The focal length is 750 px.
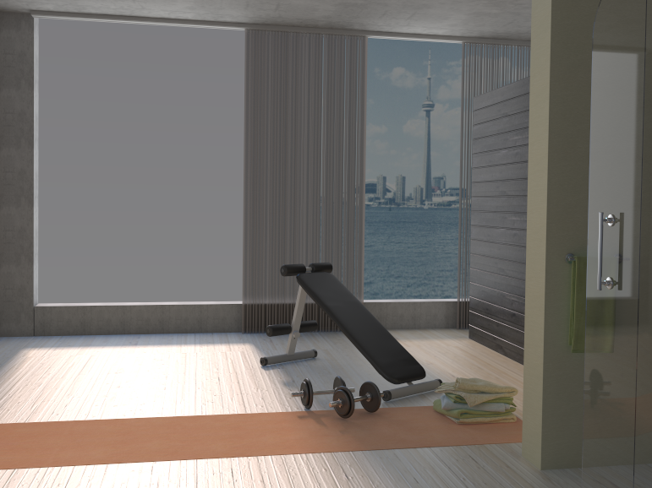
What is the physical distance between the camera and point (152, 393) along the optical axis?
4648 mm

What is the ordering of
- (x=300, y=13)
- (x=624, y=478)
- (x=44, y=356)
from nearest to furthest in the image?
(x=624, y=478), (x=44, y=356), (x=300, y=13)

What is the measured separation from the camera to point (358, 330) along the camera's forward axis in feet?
16.1

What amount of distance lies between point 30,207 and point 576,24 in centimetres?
490

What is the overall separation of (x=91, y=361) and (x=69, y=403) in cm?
116

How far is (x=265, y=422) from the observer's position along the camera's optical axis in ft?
13.3

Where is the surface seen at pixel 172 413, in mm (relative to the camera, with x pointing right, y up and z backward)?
(-852, -944, -4227)

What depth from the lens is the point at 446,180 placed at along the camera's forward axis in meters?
36.0

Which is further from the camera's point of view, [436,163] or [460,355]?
[436,163]

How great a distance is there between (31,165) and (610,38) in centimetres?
513

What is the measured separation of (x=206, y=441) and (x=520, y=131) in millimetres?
3326

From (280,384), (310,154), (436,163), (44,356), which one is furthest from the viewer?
(436,163)

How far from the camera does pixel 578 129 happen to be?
10.8 ft

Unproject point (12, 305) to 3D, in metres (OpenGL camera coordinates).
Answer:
(-2.68, -0.52, -6.51)

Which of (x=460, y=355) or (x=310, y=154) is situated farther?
(x=310, y=154)

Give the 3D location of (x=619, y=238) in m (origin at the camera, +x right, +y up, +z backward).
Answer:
(1.10, 0.02, -2.77)

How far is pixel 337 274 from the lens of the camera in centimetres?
694

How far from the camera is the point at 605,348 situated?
287cm

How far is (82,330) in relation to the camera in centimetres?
663

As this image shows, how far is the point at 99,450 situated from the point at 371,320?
6.82 ft

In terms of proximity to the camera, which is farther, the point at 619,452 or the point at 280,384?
the point at 280,384

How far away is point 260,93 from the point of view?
6.73m

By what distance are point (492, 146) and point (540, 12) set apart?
9.30 ft
